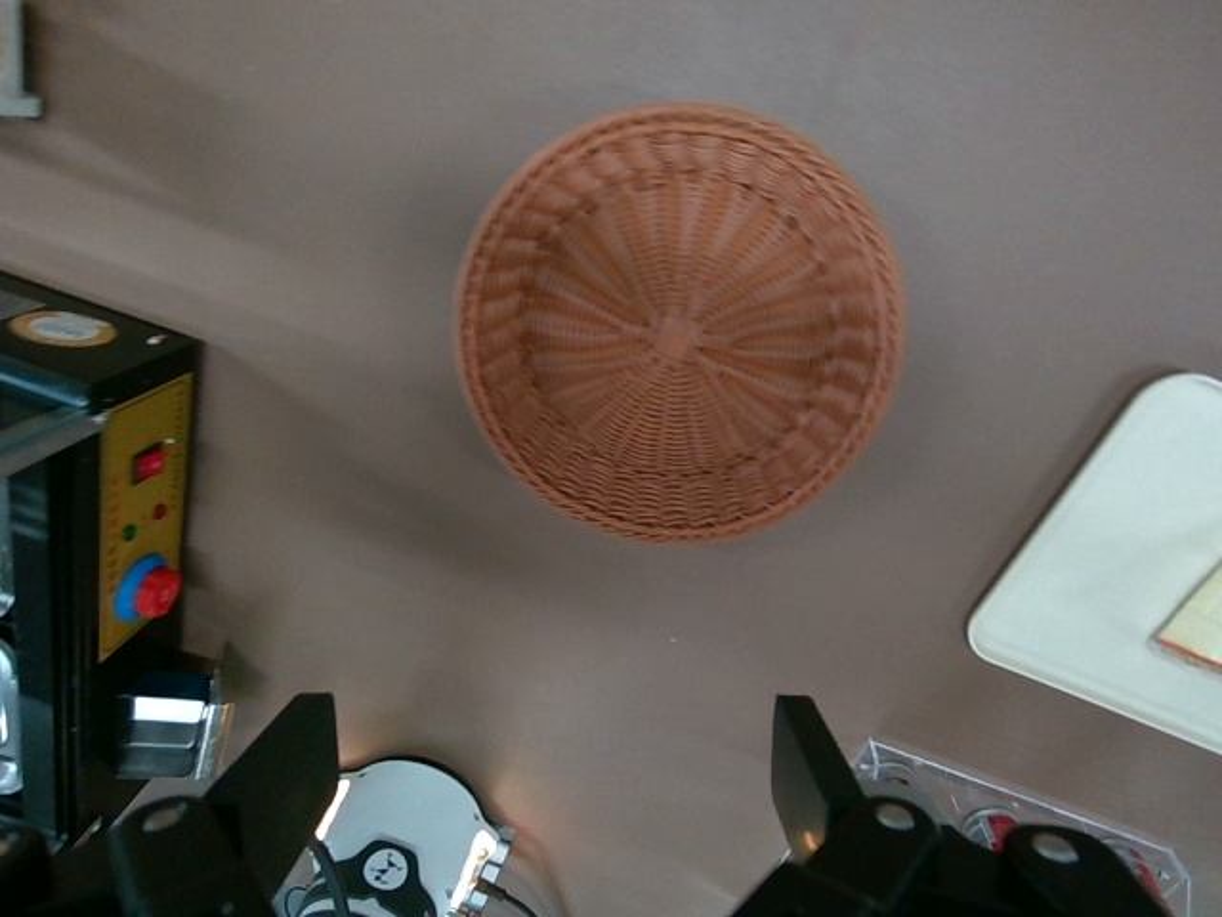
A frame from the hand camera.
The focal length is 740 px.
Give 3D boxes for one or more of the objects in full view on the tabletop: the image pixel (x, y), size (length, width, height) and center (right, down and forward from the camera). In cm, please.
- brown wicker basket: [684, 321]; [28.4, 28.1, 5.6]; [4.3, -8.4, 51.6] cm

